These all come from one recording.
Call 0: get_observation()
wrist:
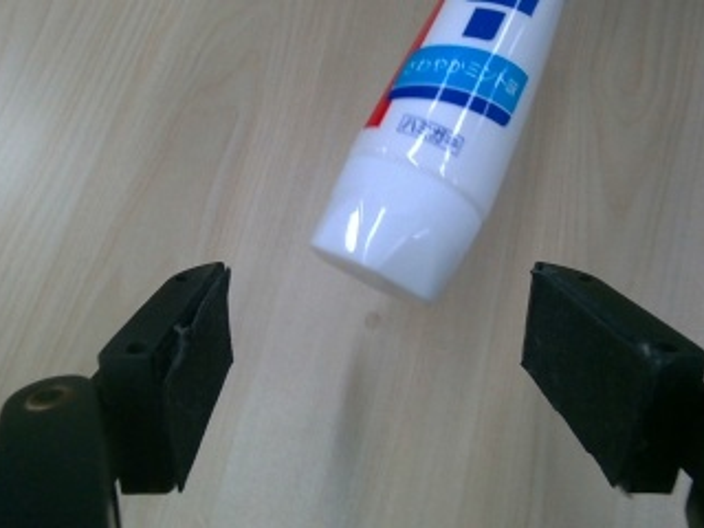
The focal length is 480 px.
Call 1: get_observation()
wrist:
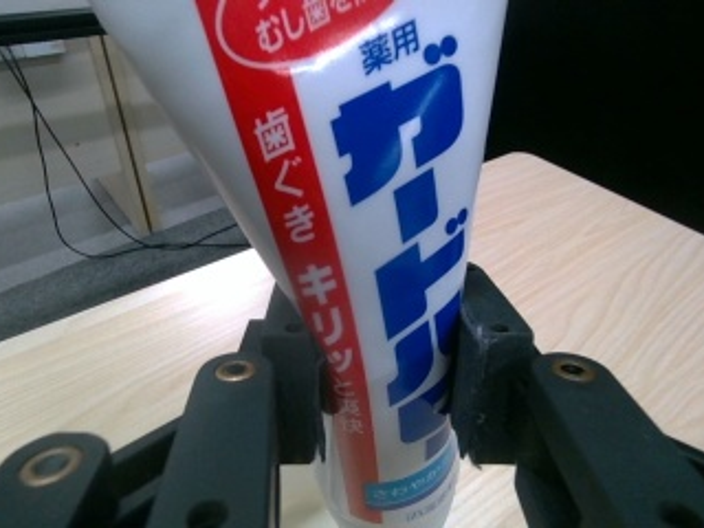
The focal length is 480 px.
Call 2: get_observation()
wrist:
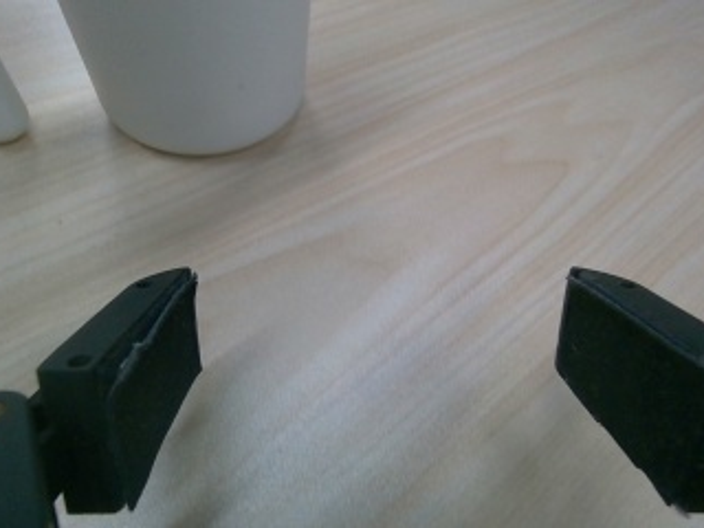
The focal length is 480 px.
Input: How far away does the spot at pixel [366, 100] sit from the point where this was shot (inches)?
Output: Measured from the camera, the spot at pixel [366, 100] is 7.1 in away.
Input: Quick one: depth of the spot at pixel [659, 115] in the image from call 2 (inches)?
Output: Along the camera's viewing axis, the spot at pixel [659, 115] in the image from call 2 is 7.7 in out.
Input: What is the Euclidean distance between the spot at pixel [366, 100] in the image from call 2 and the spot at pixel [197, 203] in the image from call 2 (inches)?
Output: The real-world distance between the spot at pixel [366, 100] in the image from call 2 and the spot at pixel [197, 203] in the image from call 2 is approximately 3.1 in.
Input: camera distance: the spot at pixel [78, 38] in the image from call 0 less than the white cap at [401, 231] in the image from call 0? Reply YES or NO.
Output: NO.
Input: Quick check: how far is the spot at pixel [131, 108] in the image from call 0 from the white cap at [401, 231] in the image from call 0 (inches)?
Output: Taking depth into account, the spot at pixel [131, 108] in the image from call 0 and the white cap at [401, 231] in the image from call 0 are 6.9 in apart.
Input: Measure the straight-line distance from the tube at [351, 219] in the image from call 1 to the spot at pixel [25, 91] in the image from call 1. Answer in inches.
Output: The spot at pixel [25, 91] in the image from call 1 lies at a distance from the tube at [351, 219] in the image from call 1 of about 49.9 in.
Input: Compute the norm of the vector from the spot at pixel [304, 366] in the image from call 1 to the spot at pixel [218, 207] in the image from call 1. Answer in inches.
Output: distance from the spot at pixel [304, 366] in the image from call 1 to the spot at pixel [218, 207] in the image from call 1 is roughly 67.0 in
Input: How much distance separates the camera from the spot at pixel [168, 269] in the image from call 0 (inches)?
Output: The spot at pixel [168, 269] in the image from call 0 lies at roughly 7.7 in from the camera.
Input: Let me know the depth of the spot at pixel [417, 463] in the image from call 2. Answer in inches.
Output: The range from the camera to the spot at pixel [417, 463] in the image from call 2 is 4.4 in.
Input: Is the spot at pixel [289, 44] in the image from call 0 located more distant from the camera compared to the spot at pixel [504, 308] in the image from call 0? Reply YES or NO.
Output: YES.
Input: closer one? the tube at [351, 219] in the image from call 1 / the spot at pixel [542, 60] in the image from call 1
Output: Between the spot at pixel [542, 60] in the image from call 1 and the tube at [351, 219] in the image from call 1, the nearer to the camera turns out to be the tube at [351, 219] in the image from call 1.
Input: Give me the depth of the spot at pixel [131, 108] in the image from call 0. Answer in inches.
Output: The camera sees the spot at pixel [131, 108] in the image from call 0 at a depth of 8.7 in.
